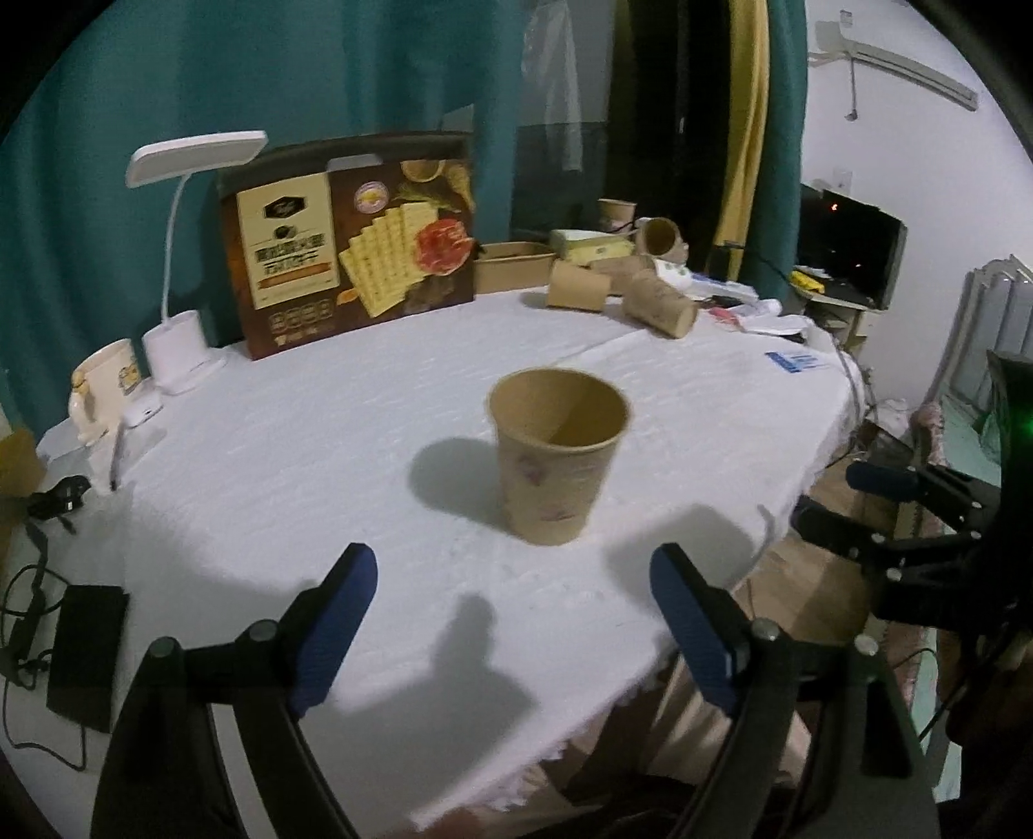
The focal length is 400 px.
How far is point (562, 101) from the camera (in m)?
1.063
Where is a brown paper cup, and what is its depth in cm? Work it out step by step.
Location: (561, 423)
Edge pixels: (509, 526), (575, 371)
Apparent size = √((575 − 509)² + (526 − 371)²) = 168 px
Actual size ≈ 9.8 cm
Depth = focal length × actual size ÷ apparent size = 400 × 9.8 ÷ 168 = 23.3 cm
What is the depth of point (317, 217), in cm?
37.1
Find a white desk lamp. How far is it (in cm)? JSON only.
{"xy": [181, 359], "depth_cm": 36.5}
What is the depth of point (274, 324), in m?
0.413
